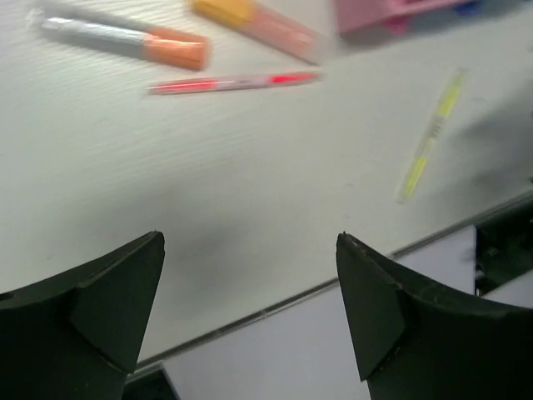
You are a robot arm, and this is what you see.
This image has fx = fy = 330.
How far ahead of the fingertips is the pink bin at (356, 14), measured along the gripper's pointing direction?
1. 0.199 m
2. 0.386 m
1
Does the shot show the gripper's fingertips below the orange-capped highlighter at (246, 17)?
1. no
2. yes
2
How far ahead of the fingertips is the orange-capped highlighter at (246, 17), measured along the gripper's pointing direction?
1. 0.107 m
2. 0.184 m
2
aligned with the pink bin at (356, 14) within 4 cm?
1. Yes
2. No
2
